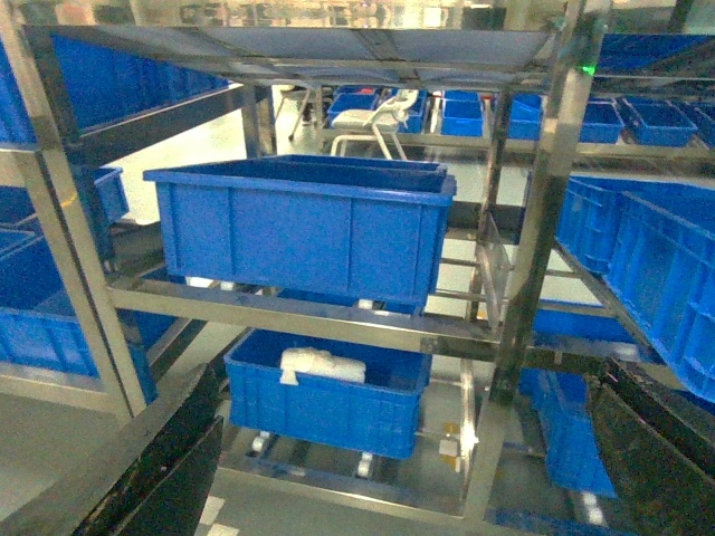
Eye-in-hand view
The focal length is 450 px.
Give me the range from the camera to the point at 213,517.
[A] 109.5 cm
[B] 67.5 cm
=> A
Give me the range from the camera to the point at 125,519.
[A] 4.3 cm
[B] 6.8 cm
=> B
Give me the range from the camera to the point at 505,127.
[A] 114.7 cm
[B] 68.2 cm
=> A
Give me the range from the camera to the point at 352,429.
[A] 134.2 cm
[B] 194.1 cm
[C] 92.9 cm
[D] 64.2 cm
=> C
